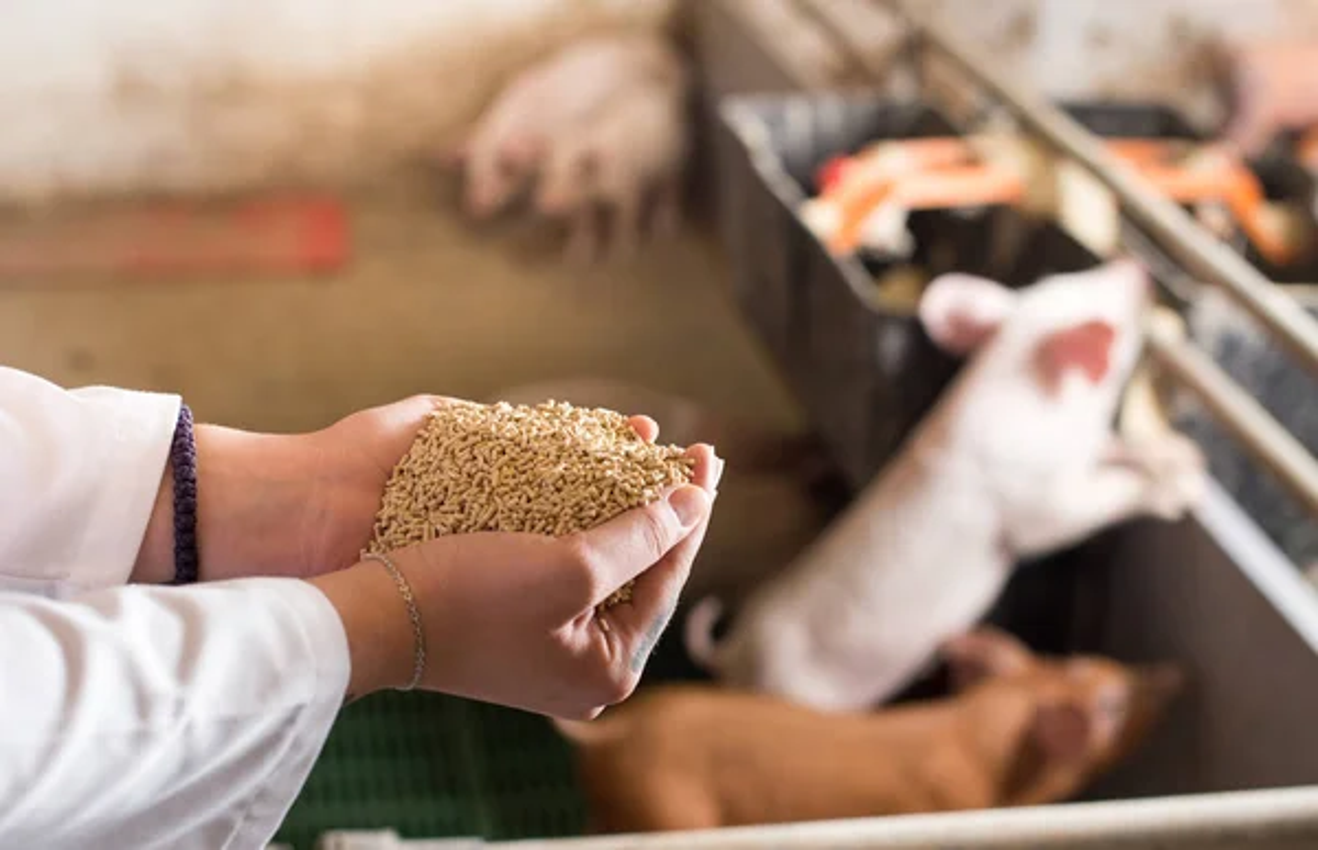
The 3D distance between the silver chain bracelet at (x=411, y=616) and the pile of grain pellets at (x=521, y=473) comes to 7.8 centimetres.
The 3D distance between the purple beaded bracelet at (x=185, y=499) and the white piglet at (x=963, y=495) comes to 91.9 centimetres.
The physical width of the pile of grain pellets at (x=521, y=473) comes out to 9.0 centimetres.
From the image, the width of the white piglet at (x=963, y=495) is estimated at 13.8 centimetres.
